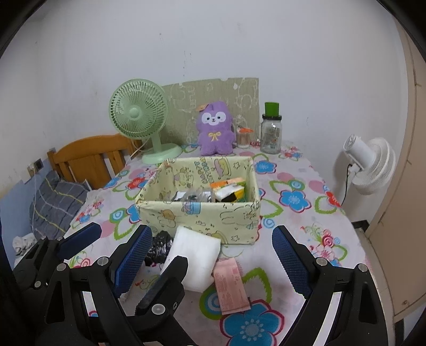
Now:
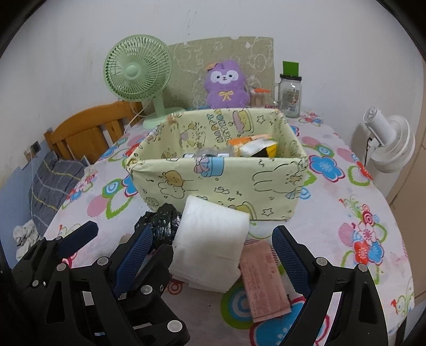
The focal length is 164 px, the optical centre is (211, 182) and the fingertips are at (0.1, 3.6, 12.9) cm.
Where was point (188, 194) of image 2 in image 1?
[178, 225]
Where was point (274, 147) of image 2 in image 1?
[241, 191]
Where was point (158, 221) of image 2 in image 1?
[156, 243]
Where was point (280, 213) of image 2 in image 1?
[245, 239]
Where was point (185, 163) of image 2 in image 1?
[176, 205]
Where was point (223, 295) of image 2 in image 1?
[201, 295]
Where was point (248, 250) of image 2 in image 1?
[220, 264]
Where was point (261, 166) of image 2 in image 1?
[224, 208]
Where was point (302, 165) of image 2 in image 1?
[254, 207]
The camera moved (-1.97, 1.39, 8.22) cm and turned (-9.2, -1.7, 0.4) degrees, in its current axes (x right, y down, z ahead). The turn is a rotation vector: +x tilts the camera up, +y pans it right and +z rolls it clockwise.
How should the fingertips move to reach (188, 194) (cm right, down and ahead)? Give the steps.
Match in image 1: (178, 225)
Lens distortion: small
With the camera's turn undone = (178, 225) rotated by (9.2, 1.7, -0.4) degrees = (184, 198)
Shift in x = 184 - 188 = -4 px, too small to triangulate
Depth ~ 18.3 cm
Right of the camera = (x - centre x) * depth / focal length = (188 - 211) * 18.3 / 164 = -2.6 cm
Down from the camera = (y - centre y) * depth / focal length = (194 - 182) * 18.3 / 164 = 1.3 cm
From the fingertips = (right, down, depth) - fingertips = (-2.6, 1.3, 18.3) - (0.1, 3.6, 12.9) = (-2.7, -2.3, 5.4) cm
Is that point where the fingertips would close? no
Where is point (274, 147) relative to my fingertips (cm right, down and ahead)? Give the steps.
Match in image 1: (241, 191)
Lens distortion: too large to triangulate
Depth ~ 19.2 cm
Right of the camera ~ 7.9 cm
Down from the camera ~ -4.4 cm
From the fingertips = (right, down, depth) - fingertips = (7.9, -4.4, 19.2) - (0.1, 3.6, 12.9) = (7.8, -8.0, 6.3) cm
Is that point where the fingertips would close? no
